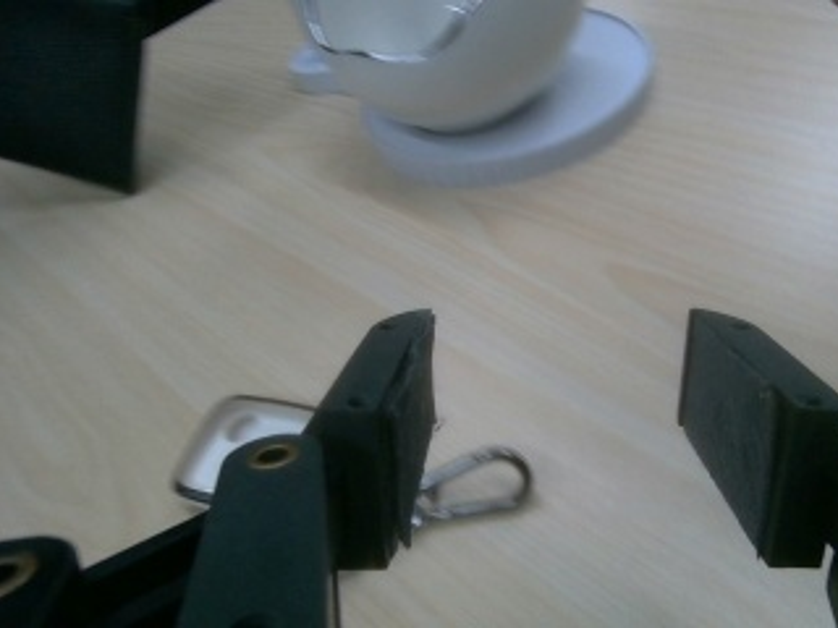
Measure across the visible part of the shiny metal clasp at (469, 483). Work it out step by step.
Real span ≈ 1.9 cm
Edges: (464, 456), (475, 513)
Span in the image = √((475 - 464)² + (513 - 456)²) = 58 px
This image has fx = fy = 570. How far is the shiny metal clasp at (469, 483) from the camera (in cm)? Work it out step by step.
Distance from the camera = focal length · real span / span in the image = 570 · 1.9 / 58 = 18.7 cm
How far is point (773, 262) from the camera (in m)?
0.215
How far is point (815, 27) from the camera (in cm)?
31.2
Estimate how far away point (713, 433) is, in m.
0.091
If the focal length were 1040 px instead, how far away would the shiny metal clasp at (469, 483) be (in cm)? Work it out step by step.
Distance from the camera = focal length · real span / span in the image = 1040 · 1.9 / 58 = 34.1 cm
